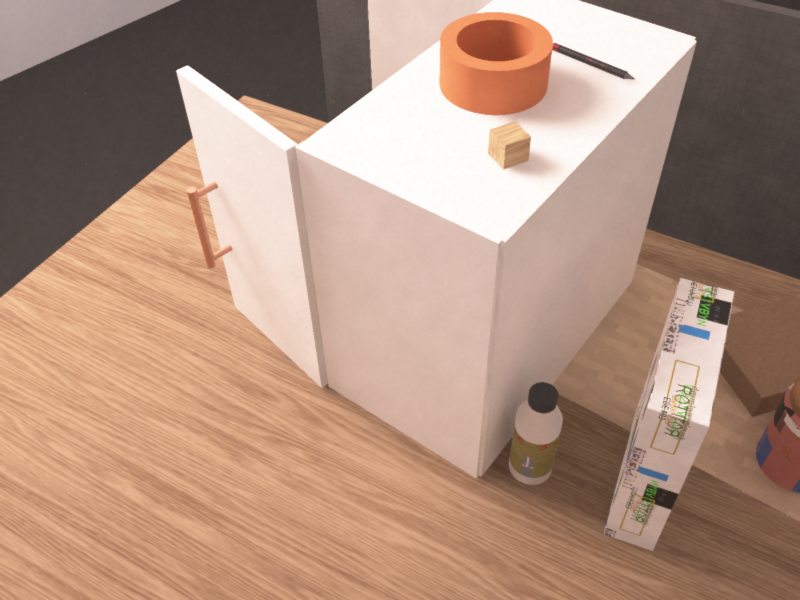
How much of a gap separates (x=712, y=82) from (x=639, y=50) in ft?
1.63

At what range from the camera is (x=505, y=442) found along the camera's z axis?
0.95m

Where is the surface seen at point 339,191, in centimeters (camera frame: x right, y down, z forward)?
(-5.5, -9.9, 75.3)

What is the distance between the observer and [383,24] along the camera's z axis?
105.9 centimetres

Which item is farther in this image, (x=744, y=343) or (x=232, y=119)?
(x=744, y=343)

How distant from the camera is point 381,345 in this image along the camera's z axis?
2.882 ft

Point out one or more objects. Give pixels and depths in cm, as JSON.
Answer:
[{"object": "pen", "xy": [592, 61], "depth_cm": 82.9}, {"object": "box", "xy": [763, 354], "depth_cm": 99.3}]

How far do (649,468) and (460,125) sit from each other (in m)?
0.37

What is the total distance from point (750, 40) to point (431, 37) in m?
0.51

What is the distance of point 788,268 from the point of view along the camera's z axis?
4.714ft

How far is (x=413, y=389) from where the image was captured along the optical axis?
894 mm

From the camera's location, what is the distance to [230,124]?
32.03 inches

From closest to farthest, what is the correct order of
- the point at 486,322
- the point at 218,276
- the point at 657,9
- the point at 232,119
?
1. the point at 486,322
2. the point at 232,119
3. the point at 218,276
4. the point at 657,9

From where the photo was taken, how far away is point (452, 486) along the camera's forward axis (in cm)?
92.5

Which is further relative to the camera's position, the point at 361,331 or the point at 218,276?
the point at 218,276

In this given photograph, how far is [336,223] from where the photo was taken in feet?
2.59

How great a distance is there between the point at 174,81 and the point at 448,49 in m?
2.22

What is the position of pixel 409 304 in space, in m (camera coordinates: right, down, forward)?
(0.009, 0.004, 0.796)
